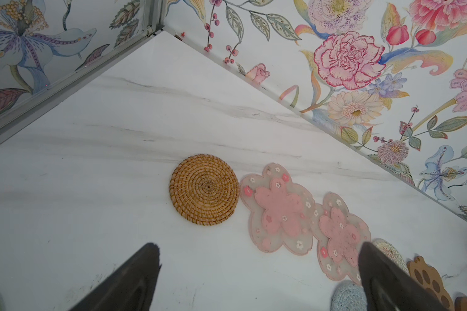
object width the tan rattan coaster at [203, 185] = 0.10 m
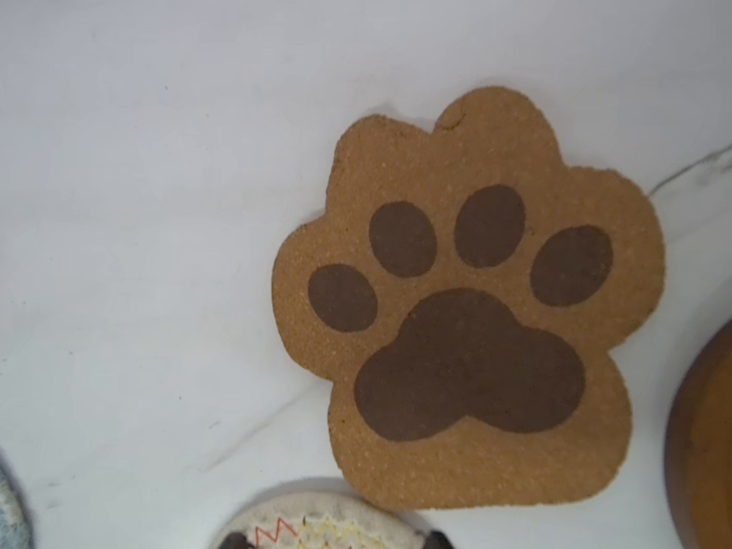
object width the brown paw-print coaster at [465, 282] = 0.12 m
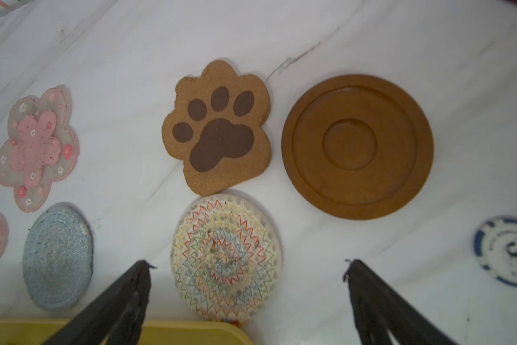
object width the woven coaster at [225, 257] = 0.10 m
